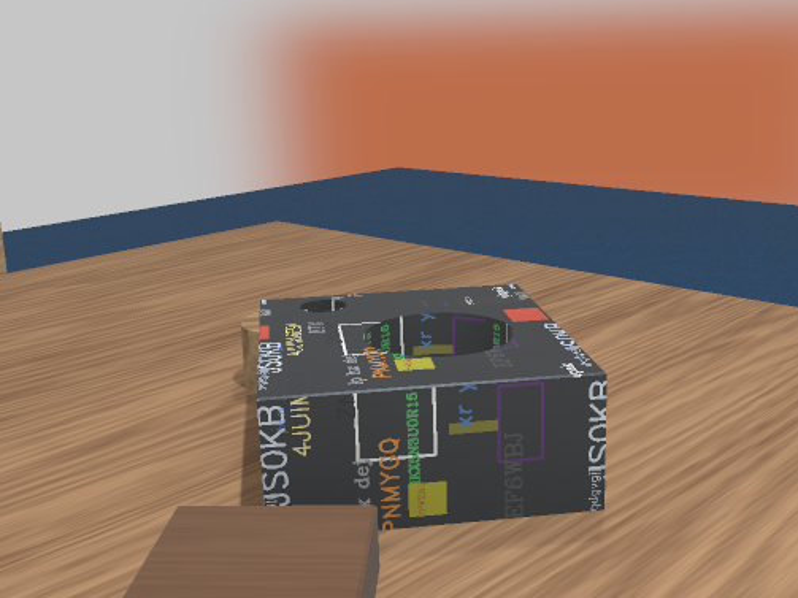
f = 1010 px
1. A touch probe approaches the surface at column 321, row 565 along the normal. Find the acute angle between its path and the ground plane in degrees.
90
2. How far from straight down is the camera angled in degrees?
75
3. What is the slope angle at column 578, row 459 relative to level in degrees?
90
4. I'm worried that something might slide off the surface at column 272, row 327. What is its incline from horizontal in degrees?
0
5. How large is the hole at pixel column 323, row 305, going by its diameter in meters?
0.015
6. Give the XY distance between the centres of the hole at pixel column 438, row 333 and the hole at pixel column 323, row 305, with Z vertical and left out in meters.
0.049
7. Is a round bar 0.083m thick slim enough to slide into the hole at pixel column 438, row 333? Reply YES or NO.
NO.
